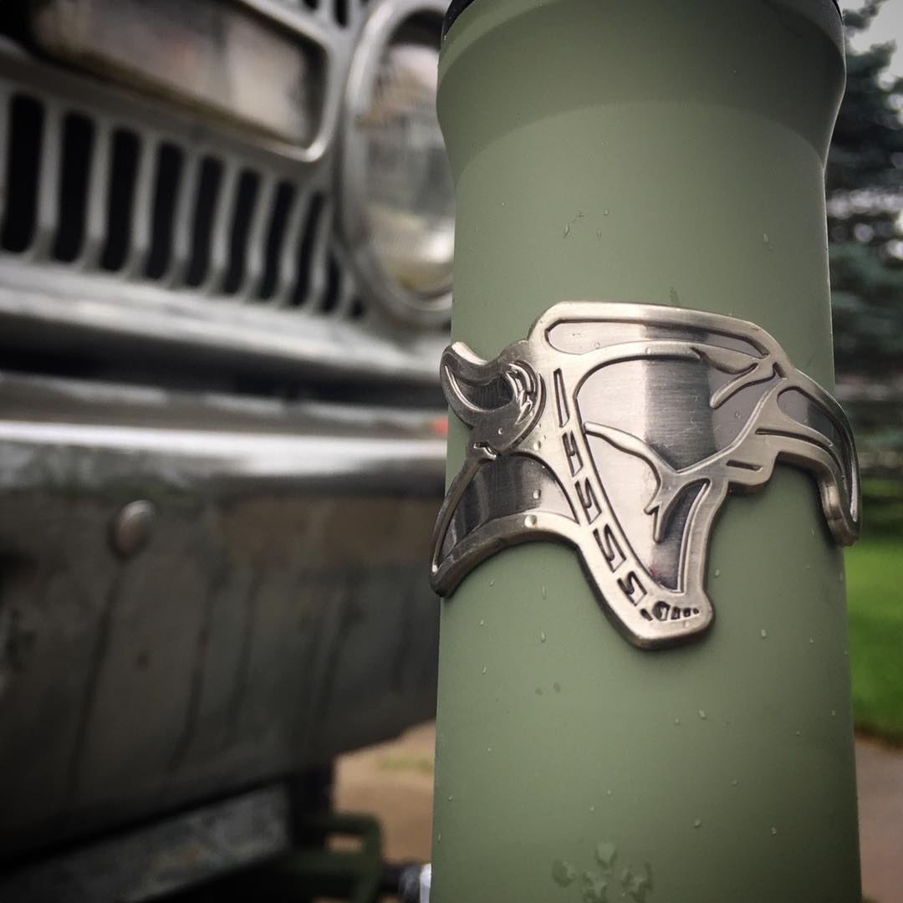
(1) Say which is nearer to the lens: the point at (586,477) or the chrome grille slat near (47,184).
Solution: That's the point at (586,477).
(2) Say which is nearer to the lens: the point at (46,75) or the point at (282,267).
Solution: That's the point at (46,75).
(3) Estimate depth: the point at (171,423). Roughly is fine.
Solution: Maybe 1.17 meters.
(4) what's the real distance the point at (46,75) to the chrome grille slat near (47,184)
Roughly is fine.
Solution: ~0.09 meters
(5) What's the as-the-crow-flies distance from the point at (171,423) to the point at (282,267)? Roughly is fine.
Solution: Close to 0.23 meters.
